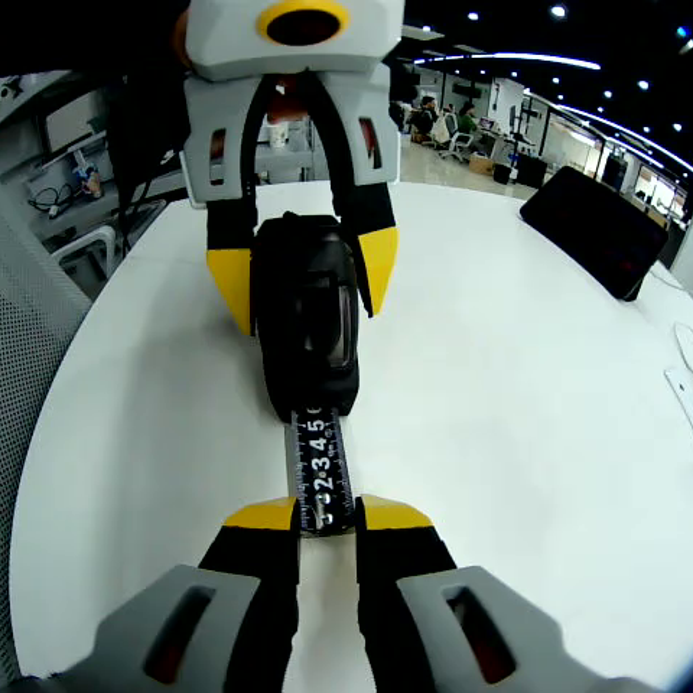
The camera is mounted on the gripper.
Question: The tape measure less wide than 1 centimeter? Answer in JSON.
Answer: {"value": false}

